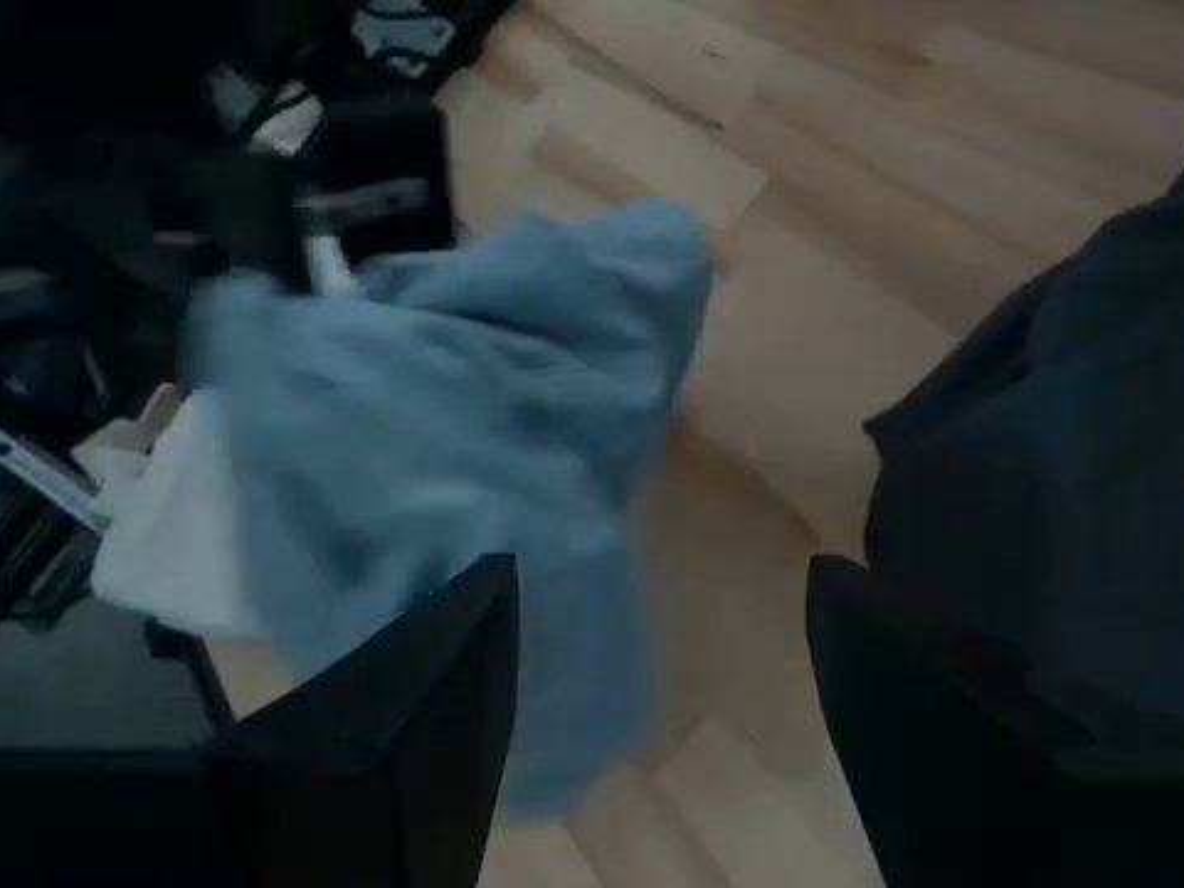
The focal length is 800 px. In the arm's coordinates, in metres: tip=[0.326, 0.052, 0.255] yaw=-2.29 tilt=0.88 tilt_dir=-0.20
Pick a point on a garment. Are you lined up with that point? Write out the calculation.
Garment: pixel (1121, 541)
Where the gripper would land if lowered vertically: (952, 699)
Offset right in the picture ≈ 0.064 m
Offset up in the picture ≈ 0.035 m
Picture right, in the arm's axes = (cos(yaw), sin(yaw)) = (cos(-2.29), sin(-2.29)) = (-0.659, -0.752)
Picture up, in the arm's axes = (-sin(yaw), cos(yaw)) = (0.752, -0.659)
Move = offset right × picture right + offset up × picture up = 0.064 × (-0.659, -0.752) + 0.035 × (0.752, -0.659) = (-0.016, -0.071) m
Goal = tip + move = (0.326, 0.052) + (-0.016, -0.071) = (0.310, -0.019) m
Distance to move = √((-0.016)² + (-0.071)²) = 0.073 m
Lined up (within 0.02 m)? 0.073 ≥ 0.02, so no
